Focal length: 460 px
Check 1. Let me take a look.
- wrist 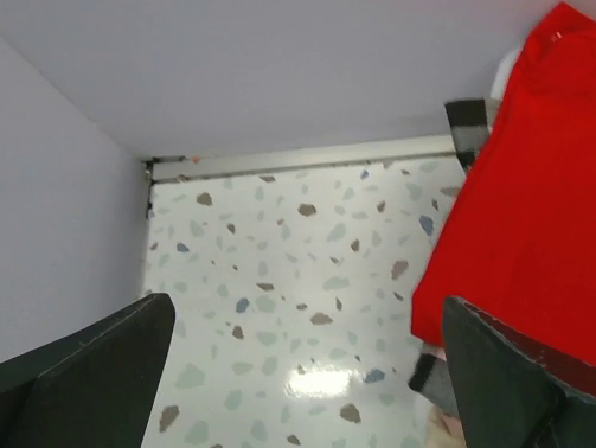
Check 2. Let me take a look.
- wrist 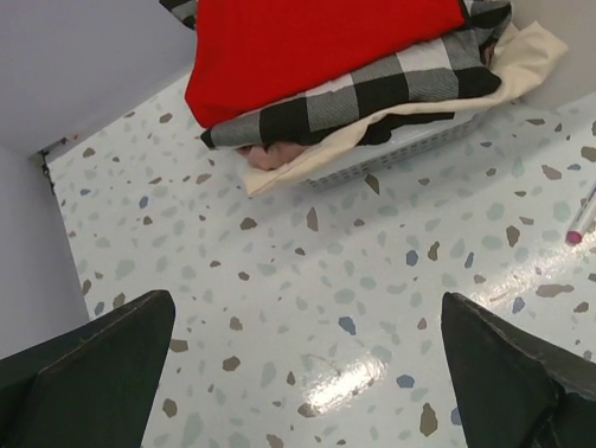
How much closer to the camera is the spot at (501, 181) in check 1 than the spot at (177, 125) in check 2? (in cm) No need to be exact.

26

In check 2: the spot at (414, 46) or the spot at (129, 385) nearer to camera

spot at (129, 385)

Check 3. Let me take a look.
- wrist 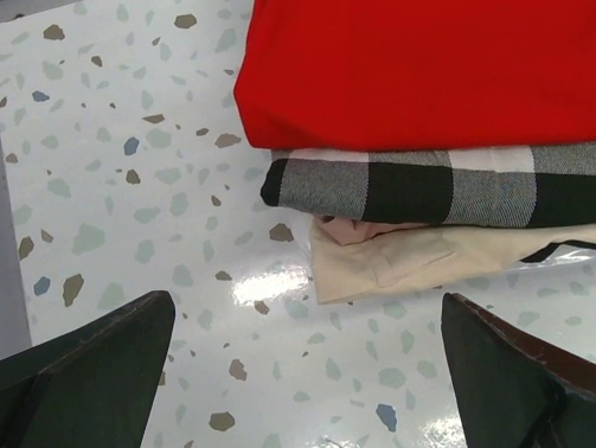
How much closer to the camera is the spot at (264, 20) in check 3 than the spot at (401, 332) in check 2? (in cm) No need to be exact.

17

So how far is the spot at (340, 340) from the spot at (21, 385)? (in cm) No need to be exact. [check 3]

29

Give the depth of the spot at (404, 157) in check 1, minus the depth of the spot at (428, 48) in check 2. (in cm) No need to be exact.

14

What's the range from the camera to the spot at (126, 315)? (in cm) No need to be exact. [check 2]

12

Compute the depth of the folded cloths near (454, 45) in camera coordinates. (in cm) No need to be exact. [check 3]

23

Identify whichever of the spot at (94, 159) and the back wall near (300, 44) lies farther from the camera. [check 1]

spot at (94, 159)

